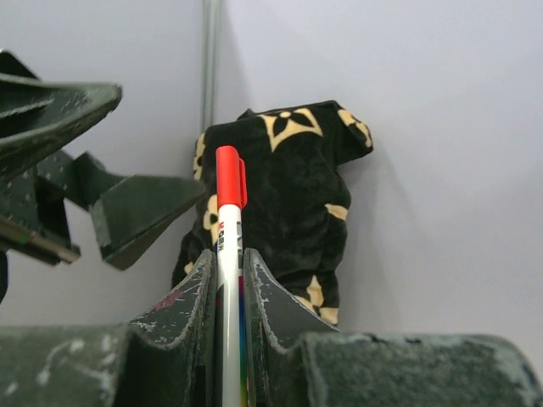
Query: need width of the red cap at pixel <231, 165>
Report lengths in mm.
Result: roughly 14 millimetres
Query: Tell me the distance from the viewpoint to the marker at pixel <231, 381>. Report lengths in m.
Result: It's roughly 0.103 metres from the lens.
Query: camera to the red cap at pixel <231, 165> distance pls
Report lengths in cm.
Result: Roughly 17.8 centimetres from the viewpoint.
